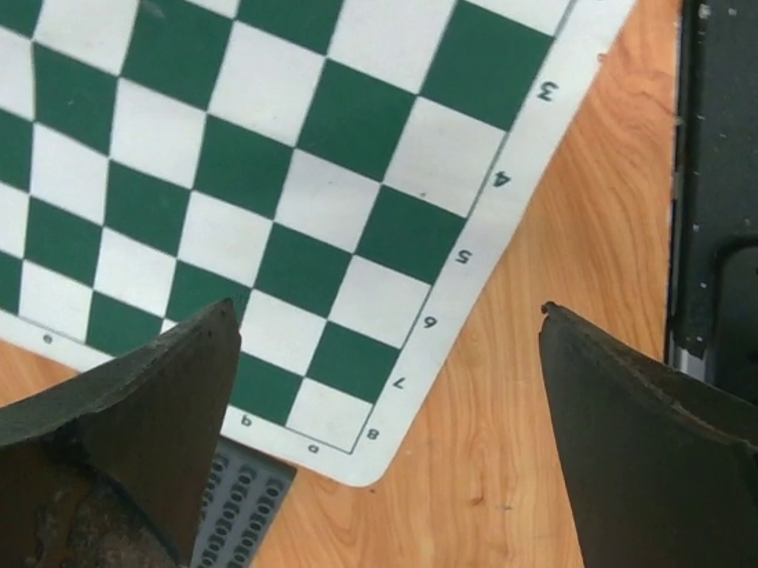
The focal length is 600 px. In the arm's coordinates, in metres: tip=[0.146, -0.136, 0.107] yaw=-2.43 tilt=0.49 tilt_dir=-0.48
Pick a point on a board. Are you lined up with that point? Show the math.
Board: at (161, 109)
Going straight down, the gripper lands at: (436, 184)
Offset right in the image ≈ -0.114 m
Offset up in the image ≈ 0.024 m
Image right, in the arm's axes = (cos(yaw), sin(yaw)) = (cos(-2.43), sin(-2.43)) = (-0.757, -0.653)
Image up, in the arm's axes = (-sin(yaw), cos(yaw)) = (0.653, -0.757)
Move = offset right · image right + offset up · image up = -0.114 · (-0.757, -0.653) + 0.024 · (0.653, -0.757) = (0.102, 0.056) m
Goal = tip + move = (0.146, -0.136) + (0.102, 0.056) = (0.248, -0.080) m
Length of the move = √(0.102² + 0.056²) = 0.116 m
Lined up (within 0.02 m)? 0.116 ≥ 0.02, so no
